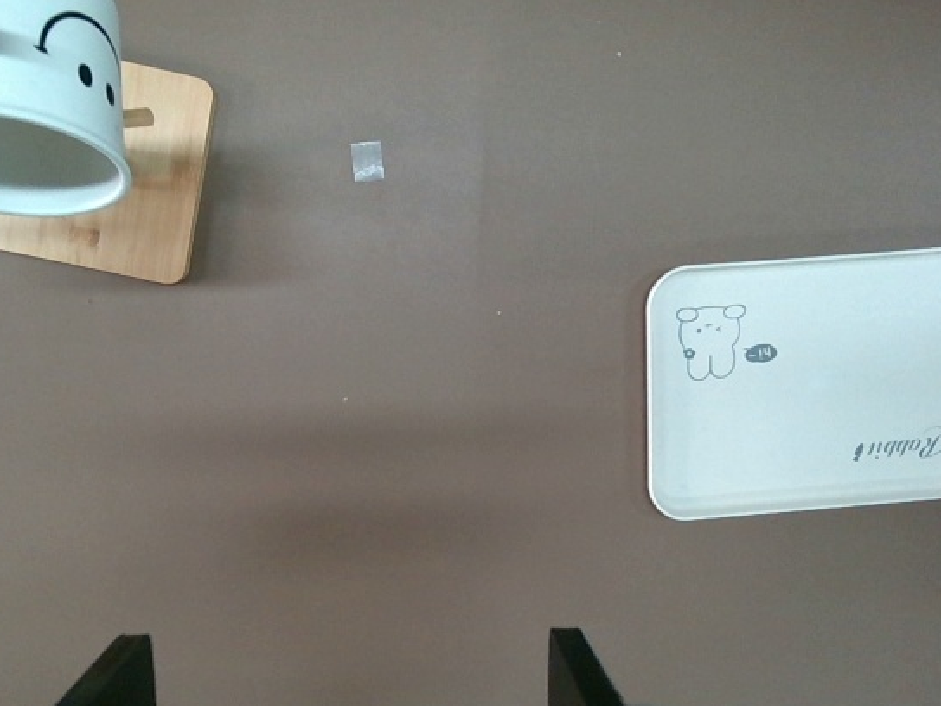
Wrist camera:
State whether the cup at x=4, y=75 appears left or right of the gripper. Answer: Left, I think.
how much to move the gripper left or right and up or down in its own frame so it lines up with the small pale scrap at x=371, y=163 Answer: It's 0.5 in to the left and 8.4 in up.
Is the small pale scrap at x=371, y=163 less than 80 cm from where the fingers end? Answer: Yes.
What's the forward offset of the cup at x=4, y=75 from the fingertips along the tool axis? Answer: Still 3.6 in.
